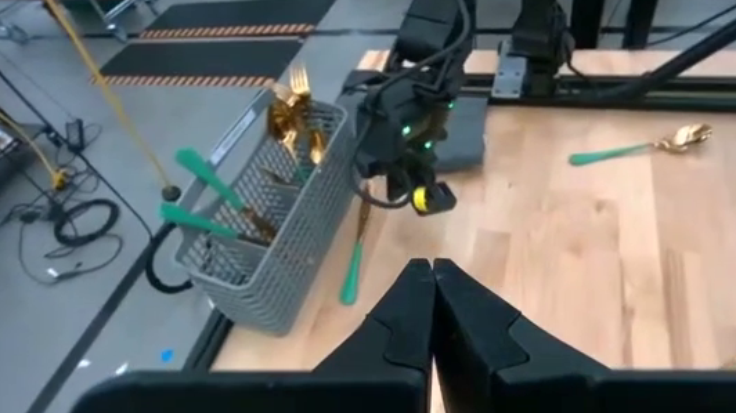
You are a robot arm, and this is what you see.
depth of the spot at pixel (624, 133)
69 cm
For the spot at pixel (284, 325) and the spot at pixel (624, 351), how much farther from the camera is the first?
10 cm
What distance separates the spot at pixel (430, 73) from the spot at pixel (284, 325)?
36 cm
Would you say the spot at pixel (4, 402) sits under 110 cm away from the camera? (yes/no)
no
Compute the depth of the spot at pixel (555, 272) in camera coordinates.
57 cm
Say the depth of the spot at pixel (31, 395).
157 cm
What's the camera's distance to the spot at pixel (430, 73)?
47 cm
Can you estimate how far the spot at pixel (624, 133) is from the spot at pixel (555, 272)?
29 cm
